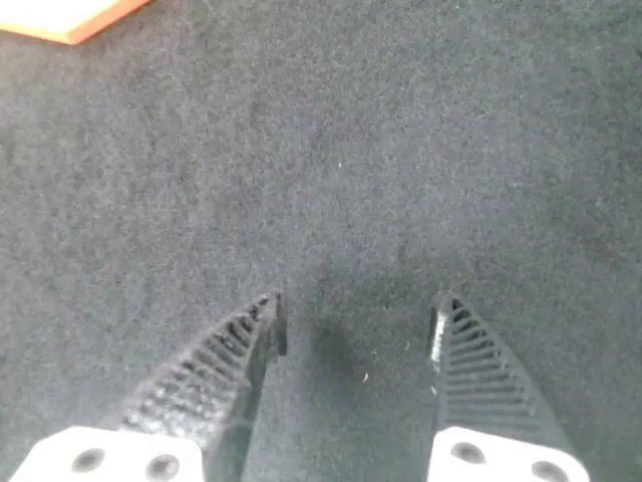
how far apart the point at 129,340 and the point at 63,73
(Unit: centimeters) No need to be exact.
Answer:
8 cm.
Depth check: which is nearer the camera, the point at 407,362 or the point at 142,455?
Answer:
The point at 142,455.
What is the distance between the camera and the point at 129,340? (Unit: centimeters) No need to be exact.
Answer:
14 cm.
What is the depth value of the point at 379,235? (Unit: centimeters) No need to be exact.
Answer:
13 cm.
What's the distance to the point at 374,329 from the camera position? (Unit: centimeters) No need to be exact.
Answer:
13 cm.
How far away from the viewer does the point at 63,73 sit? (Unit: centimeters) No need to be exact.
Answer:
14 cm.
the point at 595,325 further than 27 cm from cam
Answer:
Nope.
